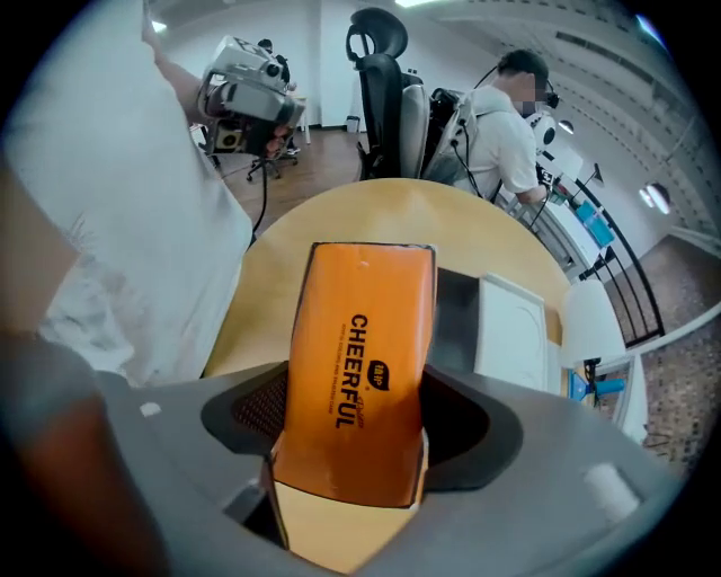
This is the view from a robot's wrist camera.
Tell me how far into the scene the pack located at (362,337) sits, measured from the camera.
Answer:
Roughly 6.4 cm.
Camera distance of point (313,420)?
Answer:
Roughly 6.0 cm.
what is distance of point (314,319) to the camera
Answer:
Roughly 6.9 cm.
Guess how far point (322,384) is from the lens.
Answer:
Roughly 6.0 cm.
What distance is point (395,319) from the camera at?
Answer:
Roughly 6.6 cm.
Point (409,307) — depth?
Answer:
Roughly 6.7 cm.
